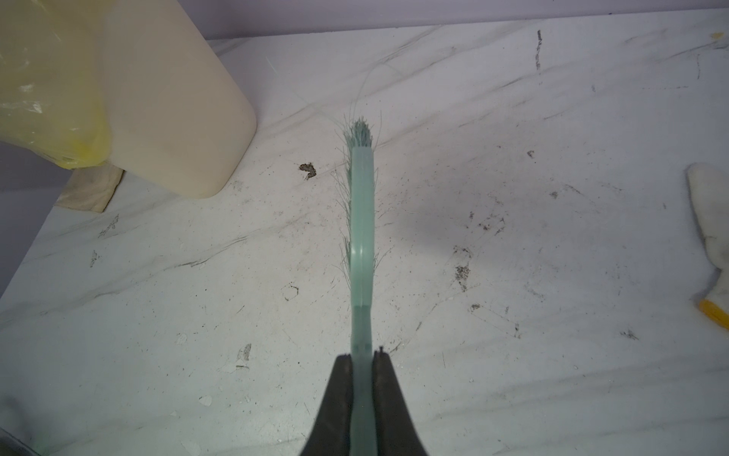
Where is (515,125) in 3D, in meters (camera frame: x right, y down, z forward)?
(0.207, -0.118, 0.341)

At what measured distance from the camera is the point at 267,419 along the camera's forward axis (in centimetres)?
29.2

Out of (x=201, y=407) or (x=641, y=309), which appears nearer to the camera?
(x=641, y=309)

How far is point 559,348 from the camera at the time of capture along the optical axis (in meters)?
0.255

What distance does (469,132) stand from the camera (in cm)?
35.3

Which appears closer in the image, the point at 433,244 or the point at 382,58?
the point at 433,244

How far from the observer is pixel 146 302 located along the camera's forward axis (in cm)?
38.0

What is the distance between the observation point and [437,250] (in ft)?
1.021

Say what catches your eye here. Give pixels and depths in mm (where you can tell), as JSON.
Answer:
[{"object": "dark crumb", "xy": [308, 169], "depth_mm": 392}, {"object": "white glove", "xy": [710, 220]}, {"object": "green brush", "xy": [362, 220]}]

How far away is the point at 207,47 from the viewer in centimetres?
33.2

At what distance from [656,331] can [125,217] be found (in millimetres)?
726

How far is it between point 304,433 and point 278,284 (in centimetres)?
15.8

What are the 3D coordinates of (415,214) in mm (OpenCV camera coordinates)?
(72, -7, 332)

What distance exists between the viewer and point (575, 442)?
0.755 ft

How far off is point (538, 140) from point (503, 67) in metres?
0.124

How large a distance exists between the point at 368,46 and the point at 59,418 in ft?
2.280

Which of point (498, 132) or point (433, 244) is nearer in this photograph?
point (433, 244)

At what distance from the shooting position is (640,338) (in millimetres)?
243
